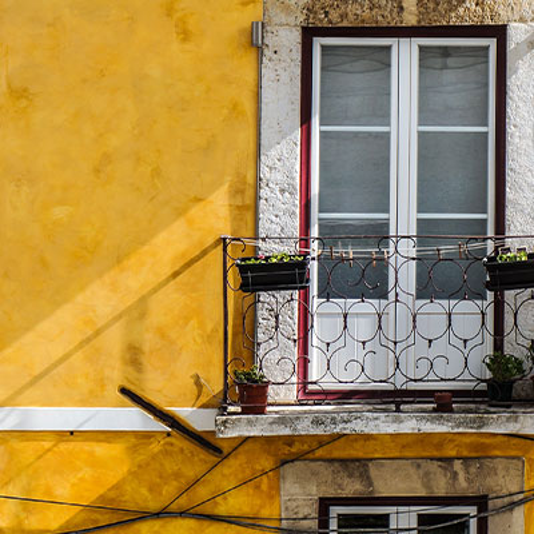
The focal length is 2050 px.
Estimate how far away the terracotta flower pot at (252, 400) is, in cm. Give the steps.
Opposite edges: (252, 383), (252, 414)
Physical span ≈ 18.1 cm
Apparent span = 414 − 383 = 31 px
Distance from the camera = focal length × physical span / apparent span = 2050 × 18.1 / 31 = 1196.9 cm
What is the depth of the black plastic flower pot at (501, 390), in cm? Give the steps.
Opposite edges: (487, 387), (513, 387)
Physical span ≈ 15.5 cm
Apparent span = 513 − 487 = 26 px
Distance from the camera = focal length × physical span / apparent span = 2050 × 15.5 / 26 = 1222.1 cm
